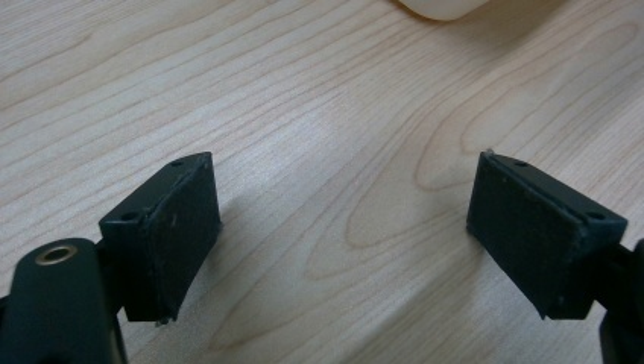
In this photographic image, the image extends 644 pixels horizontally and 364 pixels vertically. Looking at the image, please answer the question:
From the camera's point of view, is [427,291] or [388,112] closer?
[427,291]

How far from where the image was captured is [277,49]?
13.7cm

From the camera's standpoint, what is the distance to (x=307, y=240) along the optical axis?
10.6 cm

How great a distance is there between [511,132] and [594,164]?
31mm

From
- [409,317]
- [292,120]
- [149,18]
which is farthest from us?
[149,18]

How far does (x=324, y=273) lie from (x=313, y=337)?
0.060ft

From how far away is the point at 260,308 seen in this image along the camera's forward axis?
99mm

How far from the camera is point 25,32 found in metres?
0.140

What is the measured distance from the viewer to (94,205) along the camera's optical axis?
11.0 cm

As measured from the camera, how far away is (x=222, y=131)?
121mm

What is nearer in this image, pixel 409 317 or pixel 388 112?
pixel 409 317

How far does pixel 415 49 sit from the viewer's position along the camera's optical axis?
137 millimetres

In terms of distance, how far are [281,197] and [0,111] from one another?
113 mm

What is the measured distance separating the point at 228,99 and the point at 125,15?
6.7cm

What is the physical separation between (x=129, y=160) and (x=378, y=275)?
9.5 centimetres

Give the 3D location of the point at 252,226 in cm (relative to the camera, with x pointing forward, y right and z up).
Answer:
(10.8, -2.3, -1.5)

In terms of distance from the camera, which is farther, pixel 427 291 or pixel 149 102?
pixel 149 102

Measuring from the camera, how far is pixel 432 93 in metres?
0.128

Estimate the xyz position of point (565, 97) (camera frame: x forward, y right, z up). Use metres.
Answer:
(0.128, 0.096, 0.033)

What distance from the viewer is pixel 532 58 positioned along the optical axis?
0.446 ft

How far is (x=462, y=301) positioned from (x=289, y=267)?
54 millimetres

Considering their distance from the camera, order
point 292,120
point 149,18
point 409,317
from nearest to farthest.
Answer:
point 409,317
point 292,120
point 149,18

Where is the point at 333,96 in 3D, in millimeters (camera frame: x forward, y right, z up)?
(127, 4, 33)
